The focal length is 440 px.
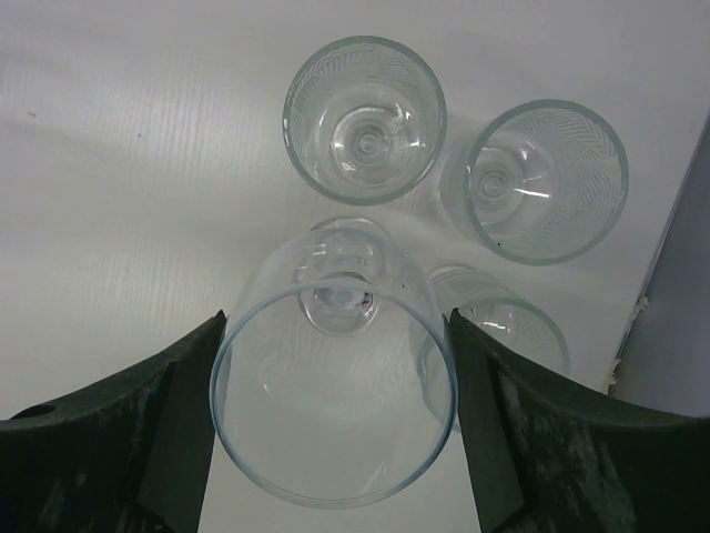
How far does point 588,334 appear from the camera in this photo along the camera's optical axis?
0.993 ft

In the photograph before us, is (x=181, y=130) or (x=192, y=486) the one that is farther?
(x=181, y=130)

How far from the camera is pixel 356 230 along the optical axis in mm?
296

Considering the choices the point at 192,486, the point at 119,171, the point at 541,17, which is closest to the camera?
the point at 192,486

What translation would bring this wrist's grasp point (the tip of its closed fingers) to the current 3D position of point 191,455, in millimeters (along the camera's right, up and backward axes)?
(-36, -28, 40)

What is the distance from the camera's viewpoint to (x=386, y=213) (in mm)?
295

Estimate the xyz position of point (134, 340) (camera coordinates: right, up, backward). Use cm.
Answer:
(-16.5, -5.3, -32.0)

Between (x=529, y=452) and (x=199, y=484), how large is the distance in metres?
0.085

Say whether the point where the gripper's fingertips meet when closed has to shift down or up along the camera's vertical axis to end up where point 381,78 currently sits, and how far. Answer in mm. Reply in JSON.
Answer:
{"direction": "up", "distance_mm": 116}

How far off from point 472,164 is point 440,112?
0.025 metres

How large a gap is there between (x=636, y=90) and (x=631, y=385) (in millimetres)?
213

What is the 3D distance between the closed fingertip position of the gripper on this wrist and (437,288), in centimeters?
16.3

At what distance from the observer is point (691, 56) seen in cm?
26.9

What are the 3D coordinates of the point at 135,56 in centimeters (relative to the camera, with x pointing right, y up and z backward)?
(-14.7, 14.1, -28.5)

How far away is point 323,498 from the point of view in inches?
5.05

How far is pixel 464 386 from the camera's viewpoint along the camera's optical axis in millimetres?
125

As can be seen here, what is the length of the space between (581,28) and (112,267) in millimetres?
352

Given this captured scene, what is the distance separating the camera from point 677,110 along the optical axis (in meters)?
0.275

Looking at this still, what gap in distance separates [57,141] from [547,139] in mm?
313

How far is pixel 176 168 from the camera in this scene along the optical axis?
11.67 inches

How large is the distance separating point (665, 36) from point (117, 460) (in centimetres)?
35.1

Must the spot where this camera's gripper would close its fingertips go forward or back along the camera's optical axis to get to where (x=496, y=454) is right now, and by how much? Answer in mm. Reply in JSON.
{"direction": "back", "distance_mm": 52}

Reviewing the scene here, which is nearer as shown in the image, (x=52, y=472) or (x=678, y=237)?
(x=52, y=472)

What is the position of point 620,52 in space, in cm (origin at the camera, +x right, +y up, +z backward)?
(16.5, 13.6, -27.0)

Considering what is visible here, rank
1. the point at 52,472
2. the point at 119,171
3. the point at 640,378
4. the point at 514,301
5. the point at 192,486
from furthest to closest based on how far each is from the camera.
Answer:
1. the point at 640,378
2. the point at 119,171
3. the point at 514,301
4. the point at 192,486
5. the point at 52,472

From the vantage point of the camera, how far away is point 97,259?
12.23 inches
